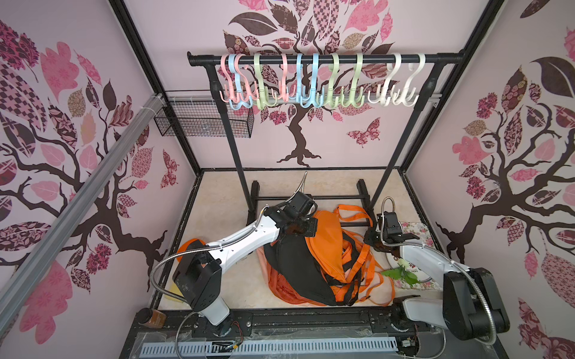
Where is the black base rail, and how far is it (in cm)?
(315, 323), 76.2 cm
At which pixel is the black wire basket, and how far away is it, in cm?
(193, 120), 123.5 cm
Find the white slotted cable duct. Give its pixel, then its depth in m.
(386, 342), 0.717 m
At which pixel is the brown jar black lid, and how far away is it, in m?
(156, 318), 0.715 m
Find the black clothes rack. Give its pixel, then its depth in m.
(437, 61), 0.529 m
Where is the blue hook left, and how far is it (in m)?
(231, 59), 0.512 m
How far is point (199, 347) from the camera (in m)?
0.709
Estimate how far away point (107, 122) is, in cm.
66.3
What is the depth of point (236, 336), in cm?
72.5
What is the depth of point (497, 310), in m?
0.429
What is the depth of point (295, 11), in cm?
72.4
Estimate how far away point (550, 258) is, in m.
0.573
